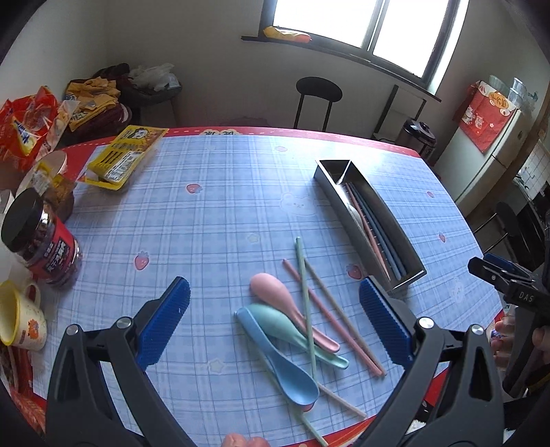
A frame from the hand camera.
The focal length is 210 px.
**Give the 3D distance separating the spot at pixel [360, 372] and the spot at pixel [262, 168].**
About 39.9 cm.

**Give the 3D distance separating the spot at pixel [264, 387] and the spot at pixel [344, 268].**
About 21.0 cm.

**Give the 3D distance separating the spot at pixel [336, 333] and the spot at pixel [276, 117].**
About 125.3 cm.

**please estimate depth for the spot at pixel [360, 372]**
About 21.5 cm.

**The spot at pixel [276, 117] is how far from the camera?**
About 121.6 cm.

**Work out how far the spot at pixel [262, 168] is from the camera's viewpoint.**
About 42.2 cm.

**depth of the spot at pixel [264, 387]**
About 19.4 cm.

